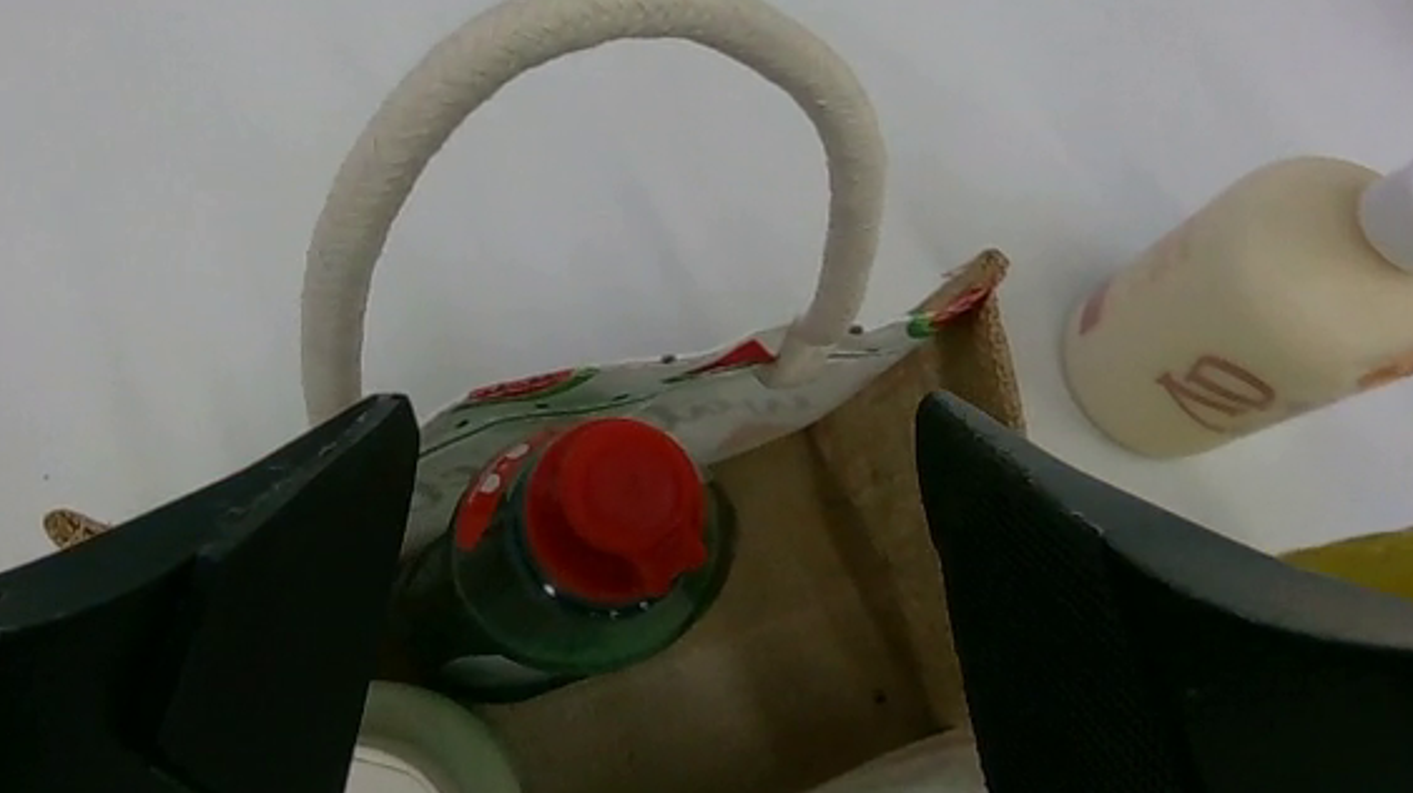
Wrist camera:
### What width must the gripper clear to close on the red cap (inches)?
1.1 inches, roughly.

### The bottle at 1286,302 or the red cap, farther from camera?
The bottle is the more distant one.

